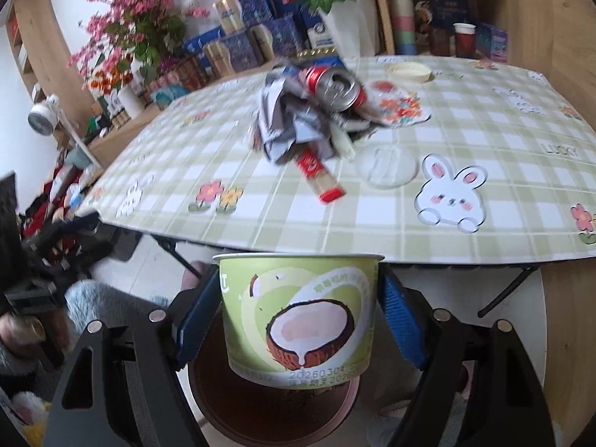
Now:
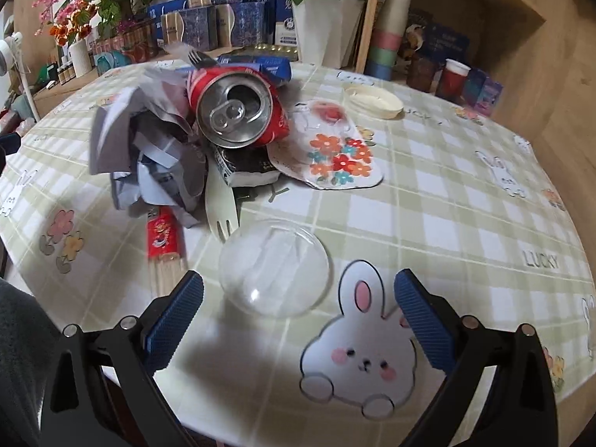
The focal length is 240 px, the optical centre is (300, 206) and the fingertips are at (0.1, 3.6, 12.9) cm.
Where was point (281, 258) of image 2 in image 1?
[387, 161]
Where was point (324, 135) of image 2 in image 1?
[386, 99]
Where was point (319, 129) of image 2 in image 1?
[381, 96]
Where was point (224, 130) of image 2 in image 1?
[335, 100]
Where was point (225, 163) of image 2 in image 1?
[340, 118]
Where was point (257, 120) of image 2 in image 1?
[351, 92]
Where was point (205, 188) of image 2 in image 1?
[331, 135]
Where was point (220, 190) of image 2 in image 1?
[339, 135]
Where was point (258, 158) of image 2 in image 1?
[354, 116]
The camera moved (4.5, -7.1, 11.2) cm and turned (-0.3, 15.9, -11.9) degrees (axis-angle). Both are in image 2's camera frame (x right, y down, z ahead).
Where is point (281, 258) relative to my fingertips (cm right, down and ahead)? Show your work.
In image 1: (387, 161)
Lens distortion: small
Corrected for the turn = (387, 161) rotated by (0.3, -15.9, 11.9) degrees = (324, 174)
Disparity in y = 174 − 258 = -84 px
Pixels from centre = 174 − 206 = -32 px
Depth = (focal length × move down − pixels from centre × move ahead) ÷ disparity = (240 × (-7.1) − (-32) × 11.2) ÷ (-84) = (-1704 − (-358.4)) ÷ (-84) = -1345.6 ÷ (-84) = 16.0 cm
Right of the camera = (x − centre x) × depth ÷ focal length = (281 − 300) × 16.0 ÷ 240 = -1.3 cm
Down from the camera = (y − centre y) × depth ÷ focal length = (258 − 206) × 16.0 ÷ 240 = 3.5 cm
From the fingertips = (right, down, depth) − fingertips = (-1.3, 3.5, 16.0) − (0.1, 3.6, 12.9) = (-1.4, -0.1, 3.1) cm
Would closing now pinch that exact spot? no
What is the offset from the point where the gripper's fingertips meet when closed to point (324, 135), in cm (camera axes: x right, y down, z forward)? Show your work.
In image 1: (386, 99)
Lens distortion: too large to triangulate
Depth by eye ≈ 24.1 cm
Right of the camera ≈ 2.5 cm
Down from the camera ≈ -7.4 cm
From the fingertips = (right, down, depth) − fingertips = (2.5, -7.4, 24.1) − (0.1, 3.6, 12.9) = (2.4, -11.0, 11.2) cm
Would closing now pinch that exact spot? no
